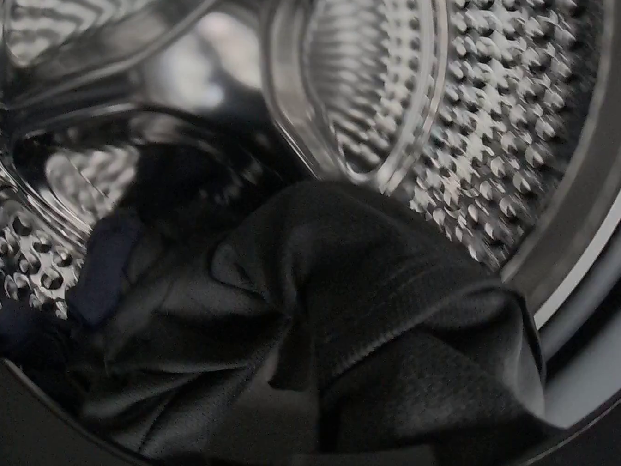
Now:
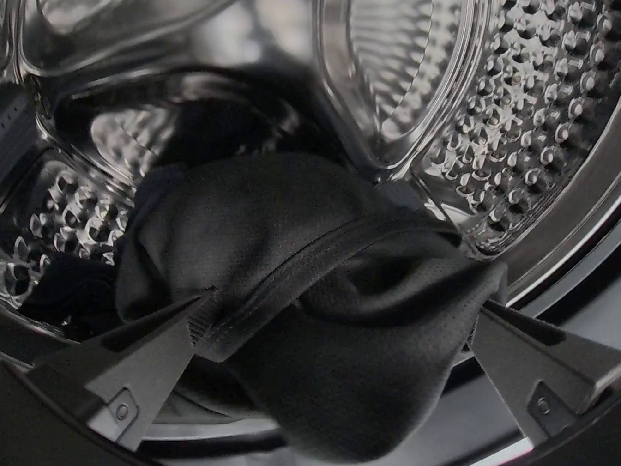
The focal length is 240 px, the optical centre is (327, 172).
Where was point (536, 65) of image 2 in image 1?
[500, 90]
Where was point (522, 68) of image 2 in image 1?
[486, 94]
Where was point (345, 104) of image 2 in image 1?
[306, 147]
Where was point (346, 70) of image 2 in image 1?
[303, 112]
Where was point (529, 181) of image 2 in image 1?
[507, 213]
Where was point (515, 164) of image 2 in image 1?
[491, 197]
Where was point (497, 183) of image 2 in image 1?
[474, 219]
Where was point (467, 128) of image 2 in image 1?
[436, 162]
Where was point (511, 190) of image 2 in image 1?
[490, 224]
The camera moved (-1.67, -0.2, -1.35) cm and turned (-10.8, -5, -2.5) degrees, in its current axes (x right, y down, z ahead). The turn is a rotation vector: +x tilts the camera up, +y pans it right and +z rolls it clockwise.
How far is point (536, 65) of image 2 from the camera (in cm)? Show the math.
Match in image 1: (500, 90)
Lens distortion: too large to triangulate
Depth by eye ≈ 18.4 cm
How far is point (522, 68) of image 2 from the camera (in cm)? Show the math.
Match in image 1: (486, 94)
Lens distortion: too large to triangulate
Depth by eye ≈ 20.0 cm
